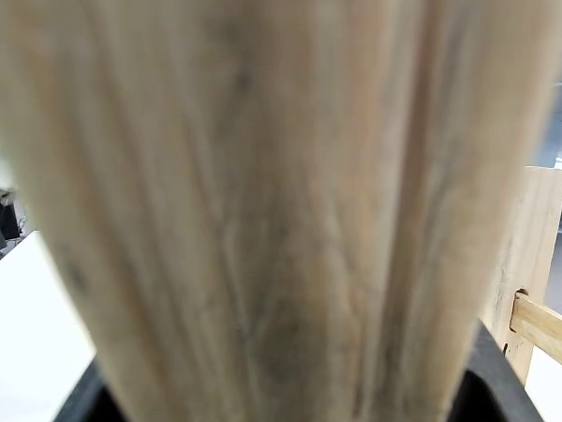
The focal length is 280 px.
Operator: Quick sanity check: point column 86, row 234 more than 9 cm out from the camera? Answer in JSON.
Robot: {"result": false}
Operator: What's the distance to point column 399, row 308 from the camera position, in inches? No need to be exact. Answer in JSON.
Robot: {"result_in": 2}
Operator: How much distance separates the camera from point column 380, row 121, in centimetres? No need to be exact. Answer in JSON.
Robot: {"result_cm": 4}
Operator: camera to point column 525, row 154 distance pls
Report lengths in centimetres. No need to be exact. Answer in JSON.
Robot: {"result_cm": 4}
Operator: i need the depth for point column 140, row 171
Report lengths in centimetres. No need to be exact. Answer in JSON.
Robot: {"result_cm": 4}
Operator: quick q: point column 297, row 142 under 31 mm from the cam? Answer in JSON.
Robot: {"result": false}
